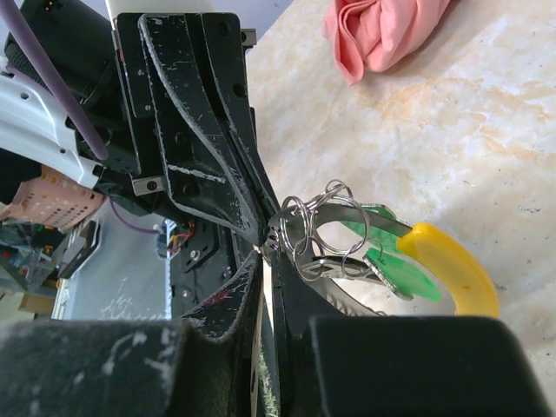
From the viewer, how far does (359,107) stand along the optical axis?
0.36 metres

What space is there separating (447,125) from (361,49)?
126 mm

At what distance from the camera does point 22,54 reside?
0.22 meters

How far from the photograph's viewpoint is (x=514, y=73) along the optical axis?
257 mm

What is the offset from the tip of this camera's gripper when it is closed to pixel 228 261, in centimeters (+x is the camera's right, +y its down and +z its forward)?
(-5.5, 4.1, 26.1)

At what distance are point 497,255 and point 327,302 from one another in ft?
0.60

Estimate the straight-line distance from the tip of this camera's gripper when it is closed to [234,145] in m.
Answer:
0.06

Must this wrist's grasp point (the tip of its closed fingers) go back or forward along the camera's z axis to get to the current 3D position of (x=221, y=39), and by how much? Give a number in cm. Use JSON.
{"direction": "forward", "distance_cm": 2.4}

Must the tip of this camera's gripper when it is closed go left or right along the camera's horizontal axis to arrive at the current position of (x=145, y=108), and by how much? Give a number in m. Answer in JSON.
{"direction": "left", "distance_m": 0.066}

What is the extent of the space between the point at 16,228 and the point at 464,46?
156.42 inches

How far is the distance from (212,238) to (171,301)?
104 mm

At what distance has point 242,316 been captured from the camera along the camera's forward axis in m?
0.08

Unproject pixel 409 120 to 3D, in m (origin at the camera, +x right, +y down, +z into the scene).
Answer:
(0.120, -0.083, 0.308)

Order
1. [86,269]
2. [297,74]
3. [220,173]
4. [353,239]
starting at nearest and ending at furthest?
[220,173]
[353,239]
[297,74]
[86,269]

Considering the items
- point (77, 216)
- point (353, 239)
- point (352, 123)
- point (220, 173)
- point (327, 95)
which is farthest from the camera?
point (77, 216)

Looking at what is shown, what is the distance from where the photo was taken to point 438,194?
0.861 ft

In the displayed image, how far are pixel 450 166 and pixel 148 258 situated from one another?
46.7cm

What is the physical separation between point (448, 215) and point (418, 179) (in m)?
0.04

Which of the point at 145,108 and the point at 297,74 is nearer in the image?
the point at 145,108

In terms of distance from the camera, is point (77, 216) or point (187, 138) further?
point (77, 216)

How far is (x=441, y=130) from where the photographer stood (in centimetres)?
28.1

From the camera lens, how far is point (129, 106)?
0.605ft

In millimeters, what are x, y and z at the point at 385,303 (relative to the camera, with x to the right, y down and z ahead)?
(82, 70, 258)

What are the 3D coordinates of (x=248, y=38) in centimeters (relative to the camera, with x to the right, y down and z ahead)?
(-1.7, -10.1, 19.8)

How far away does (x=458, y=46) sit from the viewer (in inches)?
11.88

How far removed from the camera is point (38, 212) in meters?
0.85
